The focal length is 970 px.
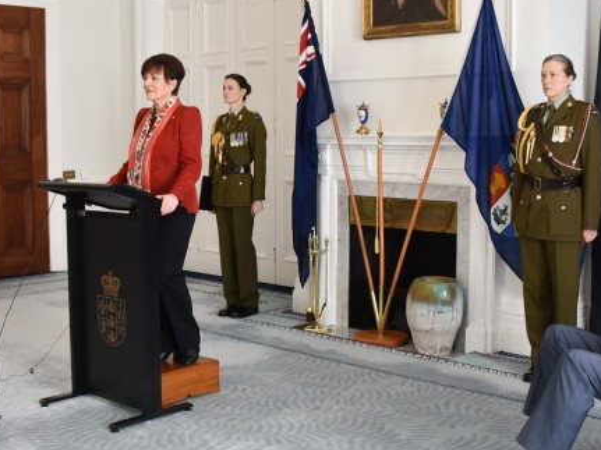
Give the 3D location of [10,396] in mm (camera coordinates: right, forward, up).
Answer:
(-1319, 4371, -780)

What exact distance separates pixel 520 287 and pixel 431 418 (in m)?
1.34

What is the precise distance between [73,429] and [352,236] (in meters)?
2.43

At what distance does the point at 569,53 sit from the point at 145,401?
2739 millimetres

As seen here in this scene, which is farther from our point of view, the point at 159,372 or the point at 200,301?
the point at 200,301

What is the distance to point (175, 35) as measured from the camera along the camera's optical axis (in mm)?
7874

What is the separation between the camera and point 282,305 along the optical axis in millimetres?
6564

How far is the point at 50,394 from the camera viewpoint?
4.39m

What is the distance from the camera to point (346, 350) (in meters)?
5.28

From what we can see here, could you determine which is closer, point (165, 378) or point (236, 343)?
point (165, 378)

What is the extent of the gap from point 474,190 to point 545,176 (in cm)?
58

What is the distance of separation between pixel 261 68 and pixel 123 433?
152 inches

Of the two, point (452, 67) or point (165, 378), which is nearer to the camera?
point (165, 378)

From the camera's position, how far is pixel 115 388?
164 inches

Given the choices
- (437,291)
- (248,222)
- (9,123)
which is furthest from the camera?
(9,123)

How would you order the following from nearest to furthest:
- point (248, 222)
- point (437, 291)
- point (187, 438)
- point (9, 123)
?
point (187, 438)
point (437, 291)
point (248, 222)
point (9, 123)

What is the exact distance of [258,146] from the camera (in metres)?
6.01

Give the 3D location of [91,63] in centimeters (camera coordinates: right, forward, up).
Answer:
(-175, 801, 135)

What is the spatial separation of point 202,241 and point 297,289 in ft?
5.67

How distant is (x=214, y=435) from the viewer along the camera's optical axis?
3.82m

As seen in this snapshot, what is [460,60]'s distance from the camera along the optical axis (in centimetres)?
527

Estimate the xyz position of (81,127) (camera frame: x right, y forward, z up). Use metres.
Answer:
(-1.82, 8.00, 0.81)

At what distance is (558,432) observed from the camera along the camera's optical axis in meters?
2.84
